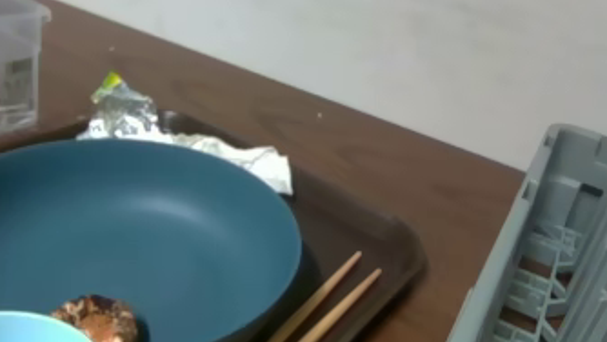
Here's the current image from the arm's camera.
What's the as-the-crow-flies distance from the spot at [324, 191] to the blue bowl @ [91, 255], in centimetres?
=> 18.4 cm
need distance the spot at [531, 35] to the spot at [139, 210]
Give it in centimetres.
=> 39.4 cm
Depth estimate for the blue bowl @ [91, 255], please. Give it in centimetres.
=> 37.9 cm
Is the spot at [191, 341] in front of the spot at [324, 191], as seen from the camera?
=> yes
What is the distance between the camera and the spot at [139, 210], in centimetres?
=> 41.3 cm
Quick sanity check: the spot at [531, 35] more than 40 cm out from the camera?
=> yes
